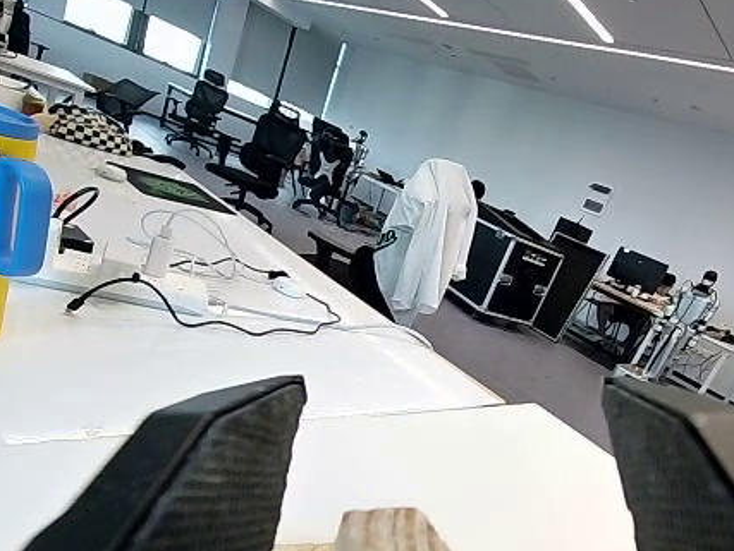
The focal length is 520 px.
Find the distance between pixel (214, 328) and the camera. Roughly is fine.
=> 75 cm
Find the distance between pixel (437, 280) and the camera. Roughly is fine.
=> 212 cm
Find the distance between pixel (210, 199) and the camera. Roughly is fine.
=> 156 cm
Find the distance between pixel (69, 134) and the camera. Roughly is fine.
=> 162 cm
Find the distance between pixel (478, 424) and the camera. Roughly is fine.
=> 71 cm
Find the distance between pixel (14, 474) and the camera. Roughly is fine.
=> 39 cm
